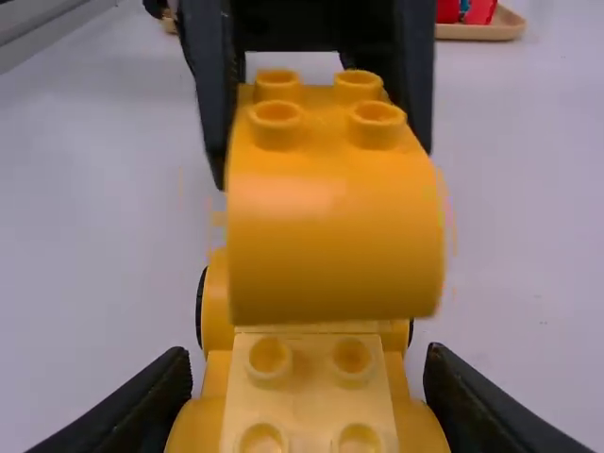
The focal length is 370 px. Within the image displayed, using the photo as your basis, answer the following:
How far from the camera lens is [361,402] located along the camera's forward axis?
6.8cm

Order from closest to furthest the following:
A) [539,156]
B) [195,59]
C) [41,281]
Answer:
[195,59] → [41,281] → [539,156]

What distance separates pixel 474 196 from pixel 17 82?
323 mm

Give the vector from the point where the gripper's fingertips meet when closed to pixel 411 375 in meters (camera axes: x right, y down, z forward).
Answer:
(0.032, 0.009, 0.017)

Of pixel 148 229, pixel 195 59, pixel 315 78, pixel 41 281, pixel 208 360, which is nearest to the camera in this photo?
pixel 195 59

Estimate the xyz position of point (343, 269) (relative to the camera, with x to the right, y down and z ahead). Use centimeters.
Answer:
(0.6, 0.6, 5.5)

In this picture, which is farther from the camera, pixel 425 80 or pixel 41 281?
pixel 41 281

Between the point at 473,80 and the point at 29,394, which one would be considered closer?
the point at 29,394

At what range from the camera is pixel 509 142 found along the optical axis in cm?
21.5

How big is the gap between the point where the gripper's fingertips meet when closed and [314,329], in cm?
2.1

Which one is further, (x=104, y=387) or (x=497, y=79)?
(x=497, y=79)

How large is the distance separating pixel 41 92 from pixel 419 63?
11.31 inches

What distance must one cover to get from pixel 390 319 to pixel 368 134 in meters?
0.030

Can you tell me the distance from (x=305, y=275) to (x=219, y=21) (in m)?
0.049

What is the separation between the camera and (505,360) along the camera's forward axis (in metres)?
0.116

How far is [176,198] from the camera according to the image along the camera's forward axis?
173 mm

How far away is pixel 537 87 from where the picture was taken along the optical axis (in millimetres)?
276

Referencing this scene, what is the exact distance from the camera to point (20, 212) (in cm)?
16.5

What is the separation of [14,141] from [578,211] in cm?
29.9

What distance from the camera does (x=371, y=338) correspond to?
76 millimetres

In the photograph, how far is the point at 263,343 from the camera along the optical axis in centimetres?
7.3

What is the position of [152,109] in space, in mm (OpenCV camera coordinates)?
(-99, -80, 242)

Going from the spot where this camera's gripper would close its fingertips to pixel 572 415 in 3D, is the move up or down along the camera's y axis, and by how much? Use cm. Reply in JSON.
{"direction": "down", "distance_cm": 1.8}

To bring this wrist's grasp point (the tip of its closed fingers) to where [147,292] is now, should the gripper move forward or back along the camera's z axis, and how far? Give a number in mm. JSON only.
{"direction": "forward", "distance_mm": 39}

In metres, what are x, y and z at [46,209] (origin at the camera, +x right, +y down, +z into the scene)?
(-0.117, -0.010, 0.167)

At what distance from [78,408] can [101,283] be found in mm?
46

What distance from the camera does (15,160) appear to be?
19.5cm
